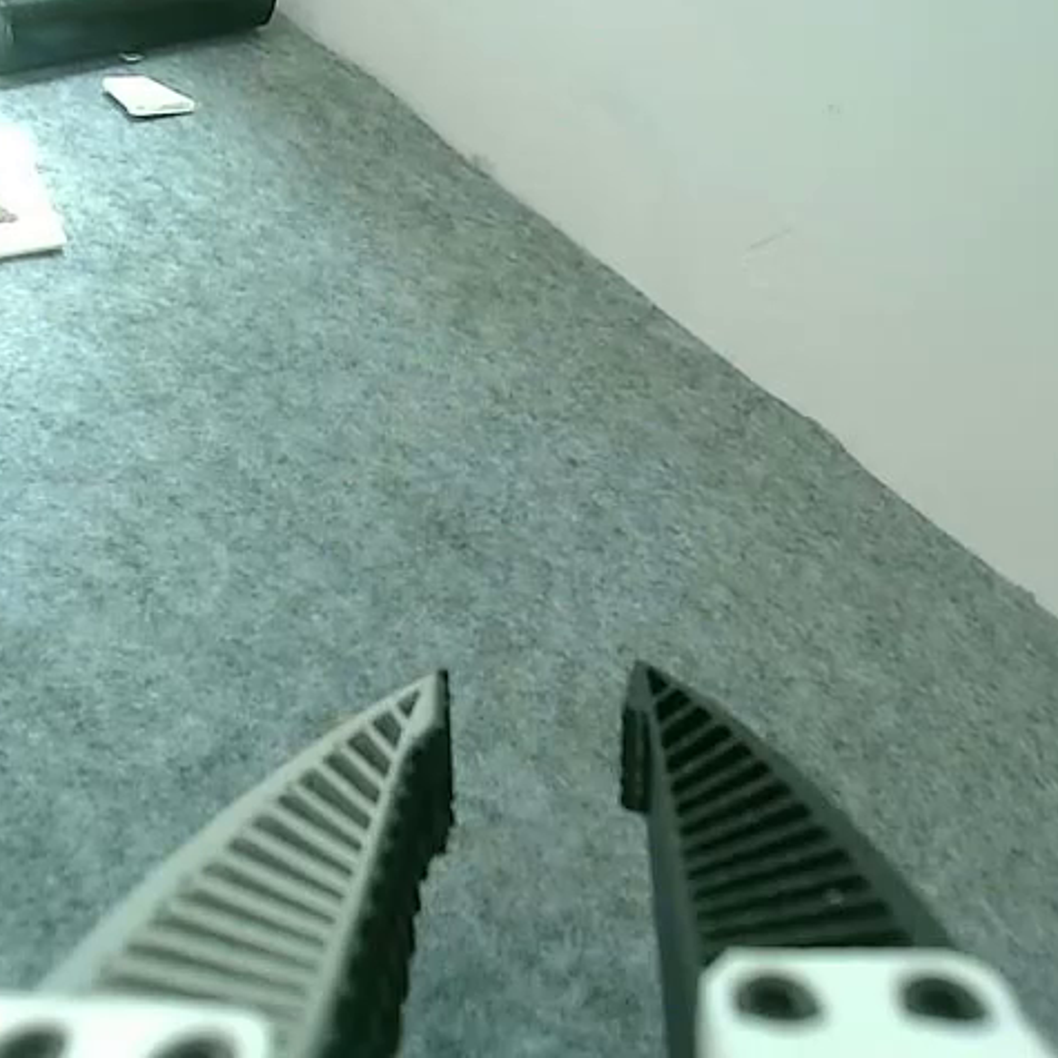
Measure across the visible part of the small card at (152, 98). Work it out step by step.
Actual span ≈ 3.1 cm
Endpoints: (108, 98), (188, 98)
Span in the image = 188 − 108 = 80 px
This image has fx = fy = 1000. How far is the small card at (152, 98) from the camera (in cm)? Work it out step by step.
Depth = focal length × actual span ÷ span in the image = 1000 × 3.1 ÷ 80 = 38.8 cm
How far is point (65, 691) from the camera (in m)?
0.222
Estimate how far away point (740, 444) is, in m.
0.403
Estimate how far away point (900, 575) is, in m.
0.391
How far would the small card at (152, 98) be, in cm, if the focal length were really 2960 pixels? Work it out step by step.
Depth = focal length × actual span ÷ span in the image = 2960 × 3.1 ÷ 80 = 114.7 cm
